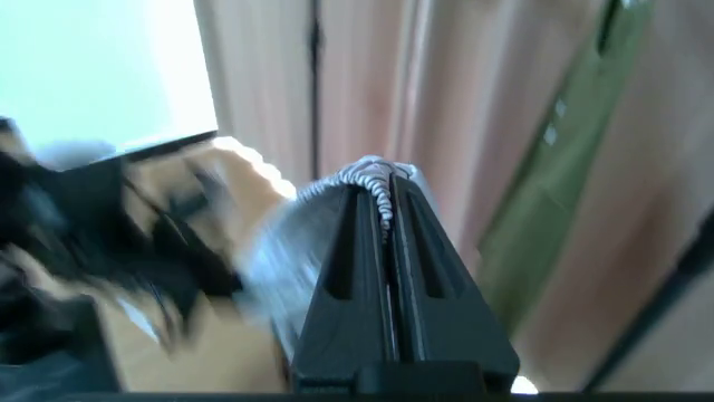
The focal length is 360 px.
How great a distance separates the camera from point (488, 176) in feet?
2.406

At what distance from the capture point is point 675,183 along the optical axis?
0.511 m

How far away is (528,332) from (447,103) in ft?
1.900

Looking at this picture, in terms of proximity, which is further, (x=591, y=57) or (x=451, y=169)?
(x=451, y=169)

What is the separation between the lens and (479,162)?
72.9 cm

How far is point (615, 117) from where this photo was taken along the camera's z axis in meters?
0.530

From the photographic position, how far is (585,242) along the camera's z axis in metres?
0.648

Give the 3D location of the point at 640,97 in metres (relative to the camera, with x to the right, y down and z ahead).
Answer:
(0.398, -0.145, 0.496)

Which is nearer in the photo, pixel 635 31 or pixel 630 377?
pixel 635 31

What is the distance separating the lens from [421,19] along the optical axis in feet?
2.135

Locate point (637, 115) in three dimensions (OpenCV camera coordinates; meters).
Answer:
(0.403, -0.123, 0.508)

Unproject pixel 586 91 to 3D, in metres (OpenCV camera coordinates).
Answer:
(0.346, -0.166, 0.534)

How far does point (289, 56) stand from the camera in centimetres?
95.8

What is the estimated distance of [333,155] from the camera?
3.523ft

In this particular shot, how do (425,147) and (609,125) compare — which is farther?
(425,147)

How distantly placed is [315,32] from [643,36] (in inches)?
25.29

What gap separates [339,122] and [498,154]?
0.424m

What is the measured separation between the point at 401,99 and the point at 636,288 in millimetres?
568

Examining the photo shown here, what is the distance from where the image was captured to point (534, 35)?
553 millimetres

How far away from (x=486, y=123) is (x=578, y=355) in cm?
53.3

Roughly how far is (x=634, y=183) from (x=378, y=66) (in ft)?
1.668
